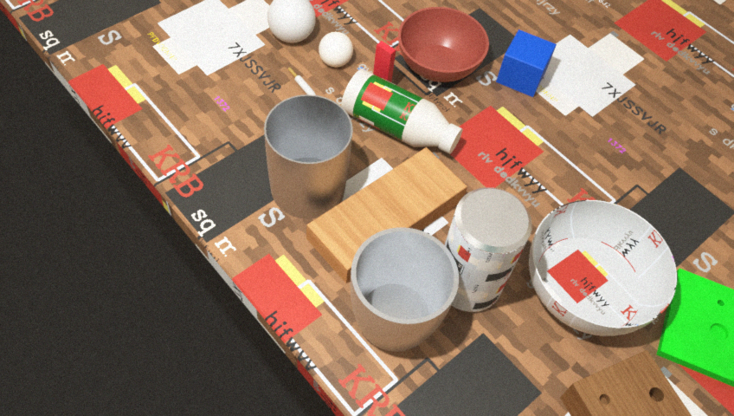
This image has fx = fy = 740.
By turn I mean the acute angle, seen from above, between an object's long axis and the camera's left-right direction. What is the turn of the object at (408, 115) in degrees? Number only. 30
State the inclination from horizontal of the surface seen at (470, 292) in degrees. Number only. 90
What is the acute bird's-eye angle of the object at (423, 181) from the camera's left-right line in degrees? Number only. 40
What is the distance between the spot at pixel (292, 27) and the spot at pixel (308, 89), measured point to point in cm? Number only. 7.6
